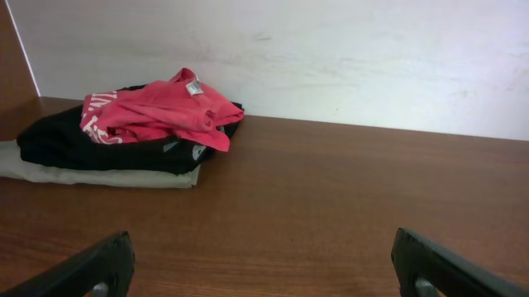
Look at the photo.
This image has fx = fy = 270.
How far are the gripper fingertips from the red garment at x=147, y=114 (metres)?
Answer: 0.360 m
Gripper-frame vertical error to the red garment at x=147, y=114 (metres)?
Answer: down: 0.055 m
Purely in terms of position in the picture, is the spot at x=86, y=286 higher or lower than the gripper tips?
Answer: lower
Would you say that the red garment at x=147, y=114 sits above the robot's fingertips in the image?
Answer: yes
